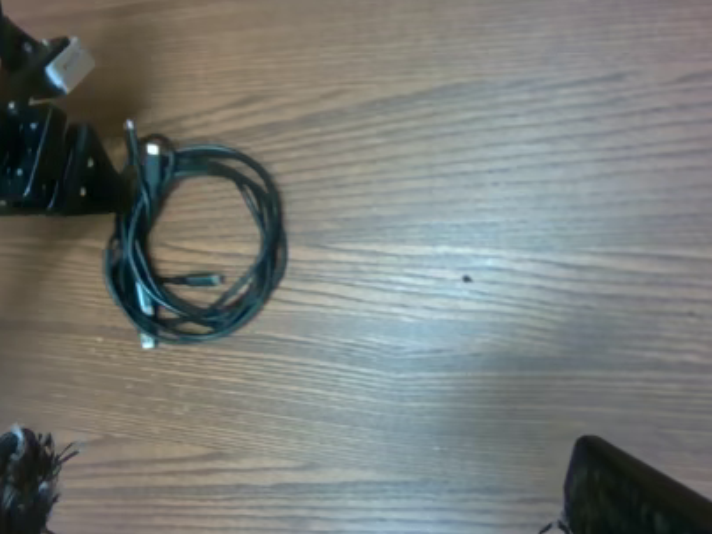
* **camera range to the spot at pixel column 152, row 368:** 458 millimeters
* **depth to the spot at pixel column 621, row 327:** 386 millimeters
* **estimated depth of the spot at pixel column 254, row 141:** 450 millimeters
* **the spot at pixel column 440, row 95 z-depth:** 420 millimeters
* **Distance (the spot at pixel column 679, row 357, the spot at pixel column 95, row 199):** 412 millimeters
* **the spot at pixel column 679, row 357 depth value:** 378 millimeters
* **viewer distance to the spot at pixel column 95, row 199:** 405 millimeters
